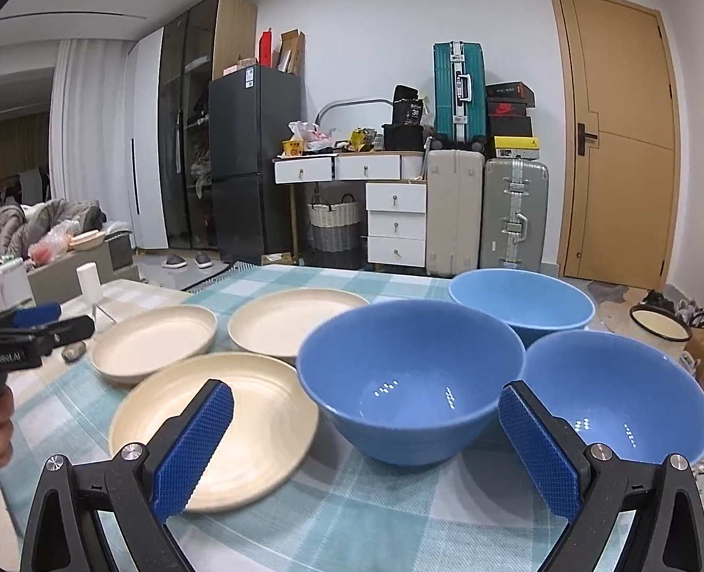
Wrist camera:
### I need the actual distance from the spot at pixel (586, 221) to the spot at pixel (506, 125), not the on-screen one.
about 41.1 inches

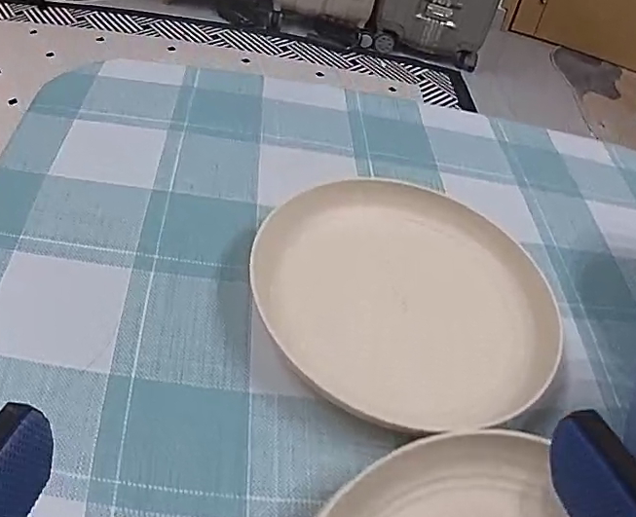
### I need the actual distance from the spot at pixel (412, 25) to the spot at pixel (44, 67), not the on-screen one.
about 48.3 inches

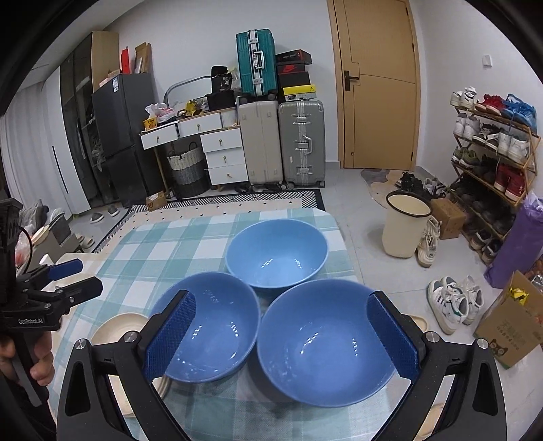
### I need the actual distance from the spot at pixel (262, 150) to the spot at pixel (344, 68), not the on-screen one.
about 56.8 inches

